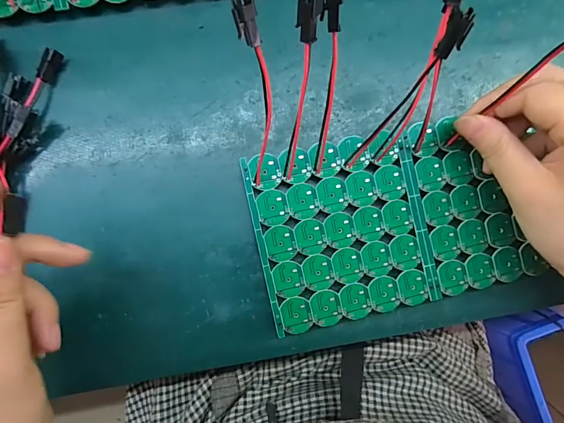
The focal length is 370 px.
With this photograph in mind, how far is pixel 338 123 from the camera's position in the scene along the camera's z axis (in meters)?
0.240

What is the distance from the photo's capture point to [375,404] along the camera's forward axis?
0.963ft

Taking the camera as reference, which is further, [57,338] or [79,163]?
[79,163]

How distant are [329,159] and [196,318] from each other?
0.127 m

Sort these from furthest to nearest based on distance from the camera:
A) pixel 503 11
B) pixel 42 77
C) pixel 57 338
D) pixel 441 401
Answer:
pixel 441 401 → pixel 503 11 → pixel 42 77 → pixel 57 338

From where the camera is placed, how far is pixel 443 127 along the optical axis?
0.771 ft

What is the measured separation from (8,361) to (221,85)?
0.179 metres

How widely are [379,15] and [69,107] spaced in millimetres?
202

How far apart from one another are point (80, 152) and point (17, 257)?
0.302ft

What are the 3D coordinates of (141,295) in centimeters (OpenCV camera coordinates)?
(-8.5, 5.1, 22.4)

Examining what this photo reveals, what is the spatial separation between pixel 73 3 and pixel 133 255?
15.0cm

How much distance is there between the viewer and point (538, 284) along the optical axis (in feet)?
0.773

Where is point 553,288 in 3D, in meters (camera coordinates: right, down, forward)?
(0.175, 0.049, 0.234)

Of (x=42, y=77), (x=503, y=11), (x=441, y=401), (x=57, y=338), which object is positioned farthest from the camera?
(x=441, y=401)

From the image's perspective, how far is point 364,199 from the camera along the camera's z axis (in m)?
0.230

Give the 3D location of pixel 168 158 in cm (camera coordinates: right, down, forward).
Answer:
(-6.9, -3.2, 23.1)

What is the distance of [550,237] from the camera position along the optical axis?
199 mm

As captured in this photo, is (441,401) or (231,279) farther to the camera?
(441,401)

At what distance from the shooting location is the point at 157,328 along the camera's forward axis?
22.3cm

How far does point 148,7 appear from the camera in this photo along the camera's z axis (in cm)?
23.6

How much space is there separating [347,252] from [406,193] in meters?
0.052

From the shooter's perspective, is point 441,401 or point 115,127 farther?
point 441,401

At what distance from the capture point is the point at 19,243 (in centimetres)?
15.4
